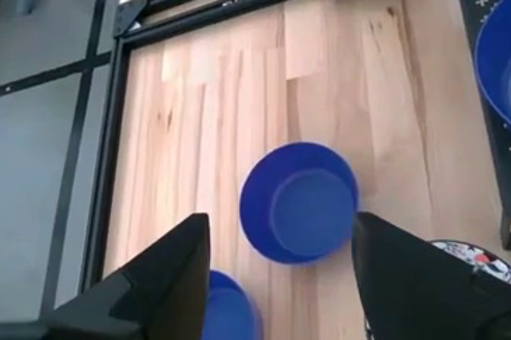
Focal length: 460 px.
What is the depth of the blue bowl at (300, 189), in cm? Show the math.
Real size ≈ 11.5 cm
Opposite edges: (241, 203), (357, 203)
Size in pixels = 357 − 241 = 116 px
Depth = focal length × real size / size in pixels = 460 × 11.5 / 116 = 45.6 cm
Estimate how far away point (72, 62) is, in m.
2.192
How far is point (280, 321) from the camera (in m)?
0.441
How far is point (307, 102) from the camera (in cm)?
51.2
